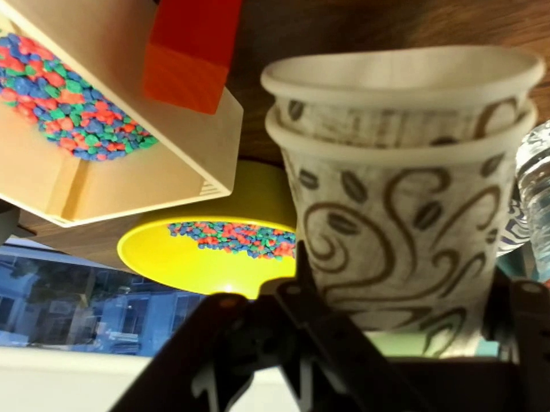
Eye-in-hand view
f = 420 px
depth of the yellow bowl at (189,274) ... 39.9 centimetres
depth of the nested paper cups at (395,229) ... 9.9 centimetres
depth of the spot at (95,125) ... 26.7 centimetres
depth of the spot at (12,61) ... 24.0 centimetres
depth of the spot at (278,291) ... 12.3 centimetres
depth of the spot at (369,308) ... 11.6 centimetres
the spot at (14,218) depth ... 38.6 centimetres
